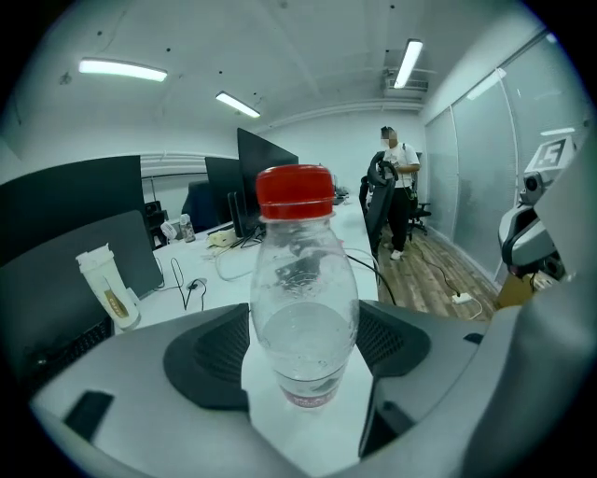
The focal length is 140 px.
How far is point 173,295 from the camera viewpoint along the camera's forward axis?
30.2cm

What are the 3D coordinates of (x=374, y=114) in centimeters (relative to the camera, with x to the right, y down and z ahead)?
(177.6, -293.6, 247.6)

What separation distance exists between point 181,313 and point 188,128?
382.5 centimetres

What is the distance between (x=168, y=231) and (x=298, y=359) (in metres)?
1.160

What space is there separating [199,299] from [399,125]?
14.216ft

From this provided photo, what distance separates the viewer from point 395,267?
1542 millimetres

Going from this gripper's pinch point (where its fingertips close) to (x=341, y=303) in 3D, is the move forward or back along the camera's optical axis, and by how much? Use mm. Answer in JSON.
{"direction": "back", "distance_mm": 45}

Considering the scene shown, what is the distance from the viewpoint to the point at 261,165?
54.1 cm

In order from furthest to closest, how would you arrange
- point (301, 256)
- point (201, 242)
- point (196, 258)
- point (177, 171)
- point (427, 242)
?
point (177, 171)
point (427, 242)
point (201, 242)
point (196, 258)
point (301, 256)

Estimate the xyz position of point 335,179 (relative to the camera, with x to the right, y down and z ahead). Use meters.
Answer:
(0.882, -1.440, 3.305)

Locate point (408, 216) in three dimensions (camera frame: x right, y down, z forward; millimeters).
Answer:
(1435, -284, 1591)

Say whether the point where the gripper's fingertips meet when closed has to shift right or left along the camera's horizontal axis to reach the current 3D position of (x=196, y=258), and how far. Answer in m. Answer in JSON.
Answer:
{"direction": "left", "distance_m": 0.470}

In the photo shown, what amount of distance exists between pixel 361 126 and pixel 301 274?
4.016m

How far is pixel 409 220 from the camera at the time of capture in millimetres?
2670

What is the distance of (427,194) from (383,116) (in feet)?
6.901

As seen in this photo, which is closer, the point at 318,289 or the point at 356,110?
the point at 318,289

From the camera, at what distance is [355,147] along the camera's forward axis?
113.86 inches

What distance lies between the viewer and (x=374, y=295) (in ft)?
0.897

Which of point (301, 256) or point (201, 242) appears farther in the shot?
point (201, 242)

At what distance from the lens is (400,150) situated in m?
1.405

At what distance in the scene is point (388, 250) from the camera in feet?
6.460

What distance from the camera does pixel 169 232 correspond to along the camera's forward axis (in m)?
0.776

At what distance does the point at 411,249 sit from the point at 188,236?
2.715m

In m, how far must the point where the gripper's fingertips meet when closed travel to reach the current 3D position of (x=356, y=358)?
0.149

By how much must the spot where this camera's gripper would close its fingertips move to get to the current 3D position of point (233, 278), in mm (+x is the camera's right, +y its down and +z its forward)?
(-204, 69, 276)

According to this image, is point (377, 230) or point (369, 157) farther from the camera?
point (369, 157)

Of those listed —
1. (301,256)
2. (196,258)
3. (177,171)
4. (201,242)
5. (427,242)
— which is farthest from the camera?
(177,171)
